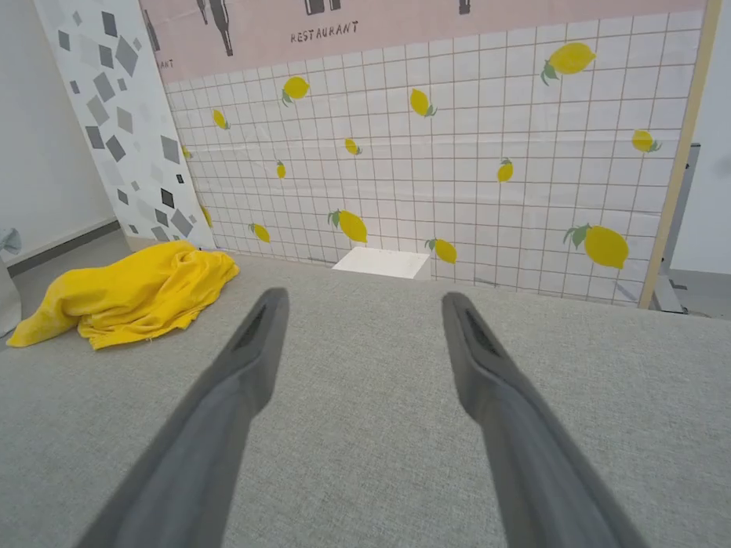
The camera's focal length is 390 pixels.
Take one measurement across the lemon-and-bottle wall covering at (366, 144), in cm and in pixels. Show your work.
True size ≈ 120.4 cm
Opposite edges: (182, 144), (678, 144)
Size in the image = 678 − 182 = 496 px
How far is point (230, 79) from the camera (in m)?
0.995
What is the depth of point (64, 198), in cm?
171.2
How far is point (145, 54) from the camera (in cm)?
107.9
